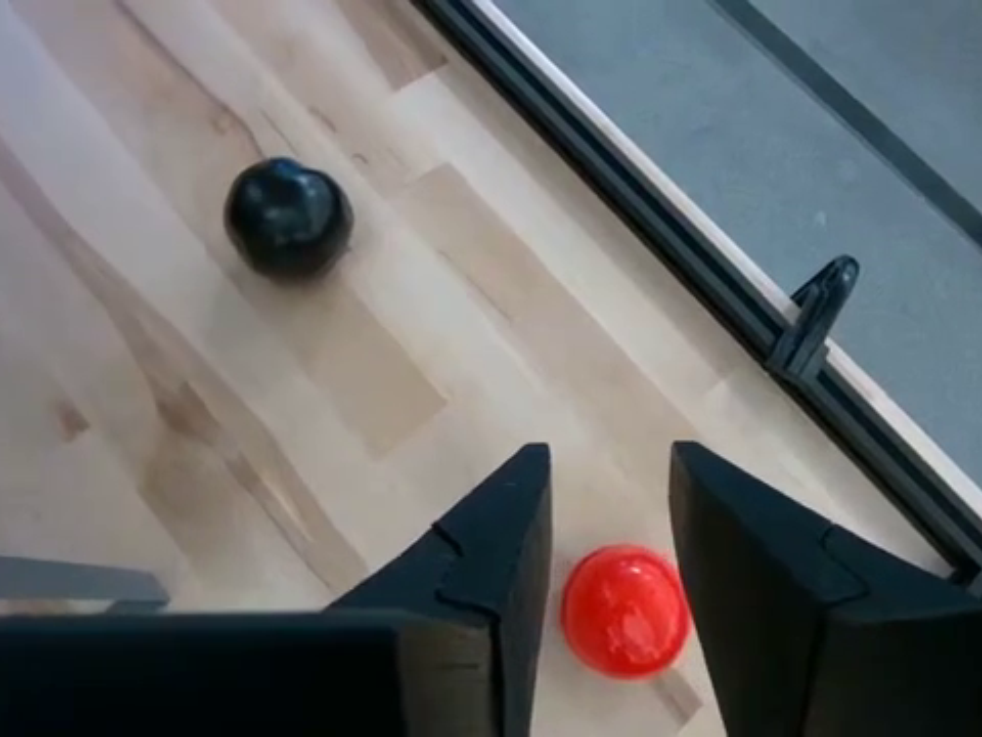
<question>How much more forward travel do the fingers need to be level with the red ball at column 627, row 623? No need to be exact. Don't use digits.</question>
<answer>five inches</answer>
<question>Find the gripper displacement, left-right and up-down in the camera view, that aligns it with the red ball at column 627, row 623. No need to be exact. Don't use digits.</question>
<answer>one inch right, then five inches down</answer>
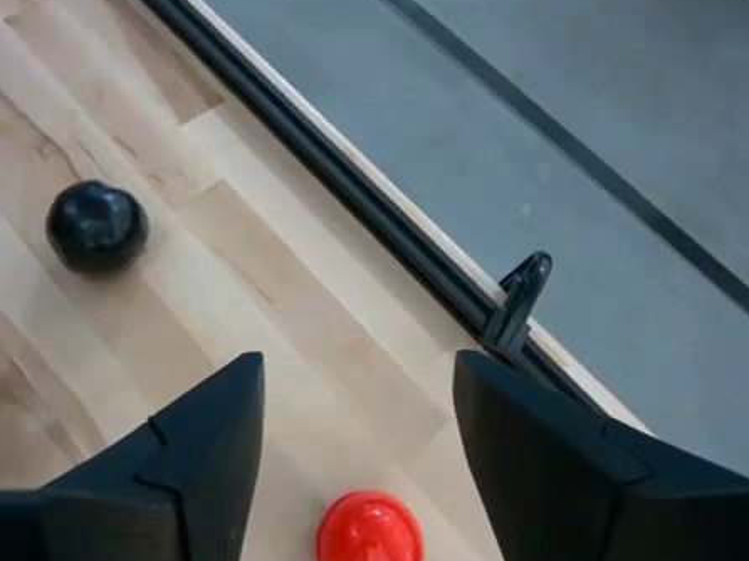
<question>How much more forward travel do the fingers need to be level with the red ball at column 368, row 541? No need to be exact. Don't use digits.</question>
<answer>four inches</answer>
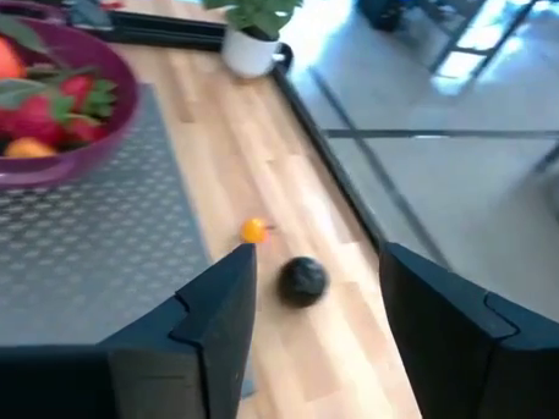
<question>How much more forward travel do the fingers need to be level with the green leaf at column 6, row 93? No need to be exact. Don't use digits.</question>
<answer>seven inches</answer>
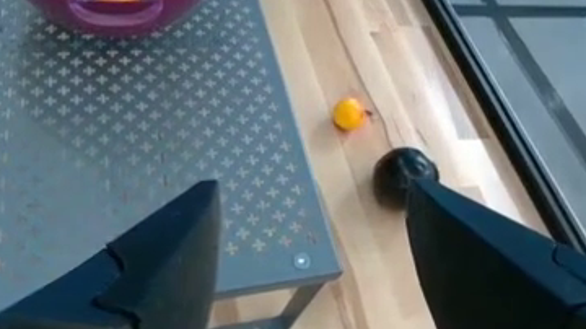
<question>How much more forward travel do the fingers need to be level with the smooth round orange fruit at column 349, row 111? No need to be exact. Don't use digits.</question>
<answer>sixteen inches</answer>
